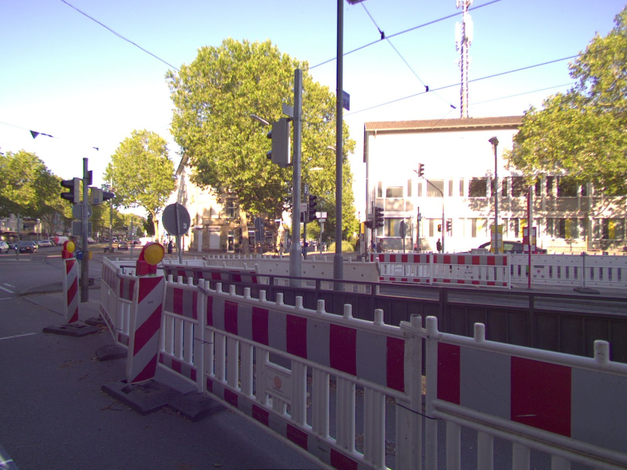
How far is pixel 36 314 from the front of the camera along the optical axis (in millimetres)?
7579

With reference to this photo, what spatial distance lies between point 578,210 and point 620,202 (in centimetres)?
692

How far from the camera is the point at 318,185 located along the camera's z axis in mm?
45362

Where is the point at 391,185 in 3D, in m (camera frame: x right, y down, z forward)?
(7.48, -4.64, 38.63)

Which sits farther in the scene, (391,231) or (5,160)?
(5,160)

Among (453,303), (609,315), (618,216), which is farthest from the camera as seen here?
(618,216)

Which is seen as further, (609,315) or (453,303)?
(453,303)

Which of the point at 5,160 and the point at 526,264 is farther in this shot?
the point at 5,160

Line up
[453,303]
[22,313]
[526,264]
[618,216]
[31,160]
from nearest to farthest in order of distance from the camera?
[22,313] < [453,303] < [526,264] < [618,216] < [31,160]

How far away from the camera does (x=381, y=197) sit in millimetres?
44619

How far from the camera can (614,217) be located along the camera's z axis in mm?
36501

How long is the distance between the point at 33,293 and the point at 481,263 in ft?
40.5

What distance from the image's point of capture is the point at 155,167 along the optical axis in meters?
55.8

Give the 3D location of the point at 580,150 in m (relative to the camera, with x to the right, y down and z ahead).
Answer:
(16.82, -5.20, 26.14)

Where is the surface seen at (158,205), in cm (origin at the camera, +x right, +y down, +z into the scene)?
(-2508, -469, 6135)

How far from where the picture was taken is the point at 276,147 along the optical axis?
16.5 feet

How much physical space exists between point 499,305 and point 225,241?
45.7 metres

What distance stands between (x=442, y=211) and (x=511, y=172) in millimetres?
6894

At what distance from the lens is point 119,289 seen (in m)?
4.81

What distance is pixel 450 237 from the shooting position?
3809cm

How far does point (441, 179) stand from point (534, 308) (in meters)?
30.3

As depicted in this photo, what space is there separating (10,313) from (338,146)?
7.36m

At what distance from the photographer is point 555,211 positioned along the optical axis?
36.9 metres
